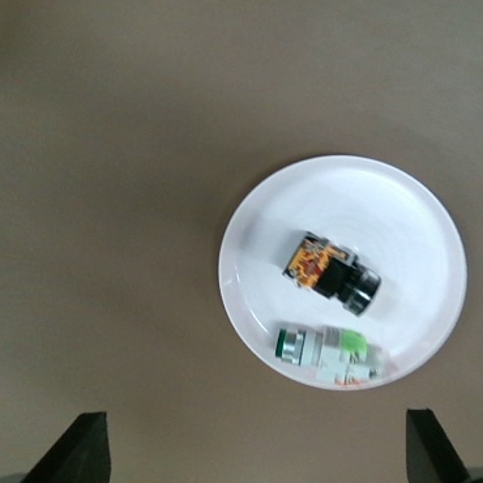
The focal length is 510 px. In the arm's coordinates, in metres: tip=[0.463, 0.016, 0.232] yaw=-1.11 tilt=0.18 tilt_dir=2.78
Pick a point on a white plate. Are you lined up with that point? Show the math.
White plate: pixel (363, 204)
Spot straight below the gripper: (310, 250)
Offset right in the image ≈ 0.036 m
Offset up in the image ≈ 0.030 m
Image right, in the arm's axes = (cos(yaw), sin(yaw)) = (cos(-1.11), sin(-1.11)) = (0.445, -0.896)
Image up, in the arm's axes = (-sin(yaw), cos(yaw)) = (0.896, 0.445)
Move = offset right × image right + offset up × image up = 0.036 × (0.445, -0.896) + 0.030 × (0.896, 0.445) = (0.043, -0.019) m
Goal = tip + move = (0.463, 0.016) + (0.043, -0.019) = (0.506, -0.003) m
Distance to move = √(0.043² + (-0.019)²) = 0.047 m
Lined up (within 0.02 m)? 0.047 ≥ 0.02, so no
